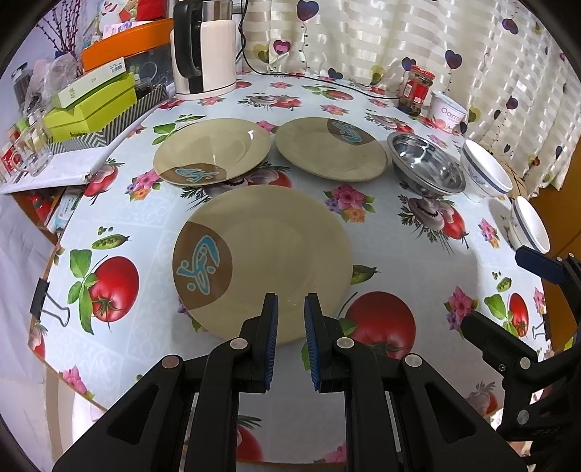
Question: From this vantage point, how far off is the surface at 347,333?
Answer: The camera is 0.162 m from the surface at 347,333.

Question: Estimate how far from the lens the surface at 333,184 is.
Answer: 0.249 m or so.

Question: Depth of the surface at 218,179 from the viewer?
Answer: Depth: 0.212 m.

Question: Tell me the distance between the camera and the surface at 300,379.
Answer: Around 0.141 m.

